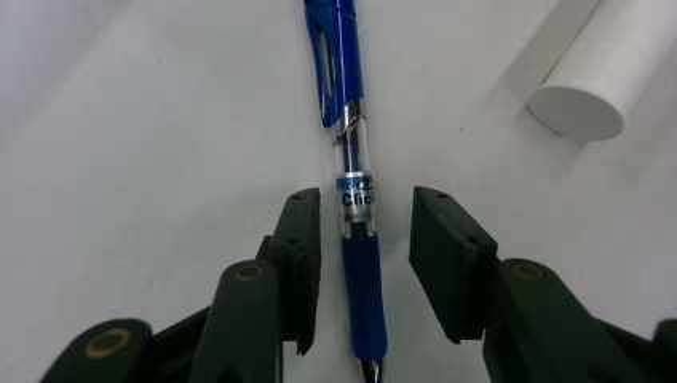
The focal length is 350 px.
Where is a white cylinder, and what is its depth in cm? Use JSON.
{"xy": [581, 102], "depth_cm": 9.8}
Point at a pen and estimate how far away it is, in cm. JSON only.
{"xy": [360, 211], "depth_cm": 10.8}
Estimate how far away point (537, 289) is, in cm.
6.1
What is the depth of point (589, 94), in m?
0.093
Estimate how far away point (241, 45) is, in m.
0.116
